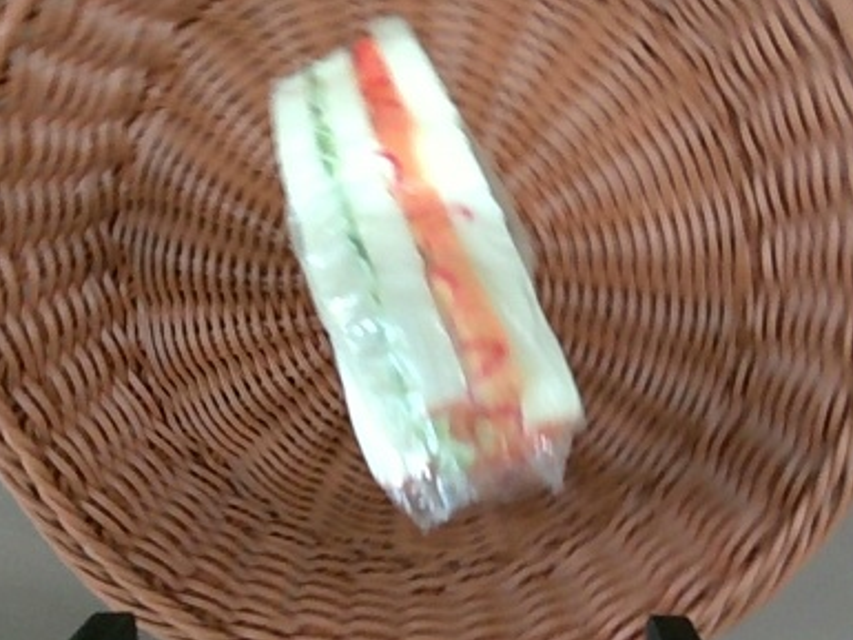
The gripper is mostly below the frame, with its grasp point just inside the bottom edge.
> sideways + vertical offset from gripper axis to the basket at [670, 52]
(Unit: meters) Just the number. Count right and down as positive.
(0.078, -0.127)
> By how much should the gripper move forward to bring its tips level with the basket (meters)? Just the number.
0.129
